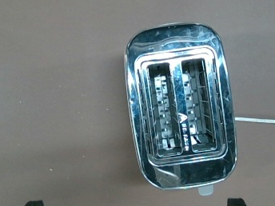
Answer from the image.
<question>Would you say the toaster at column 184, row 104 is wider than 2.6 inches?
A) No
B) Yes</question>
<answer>B</answer>
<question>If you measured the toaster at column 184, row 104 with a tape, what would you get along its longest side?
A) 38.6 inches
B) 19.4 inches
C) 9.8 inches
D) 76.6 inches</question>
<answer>C</answer>
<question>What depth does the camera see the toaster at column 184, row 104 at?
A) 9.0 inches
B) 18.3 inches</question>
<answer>B</answer>
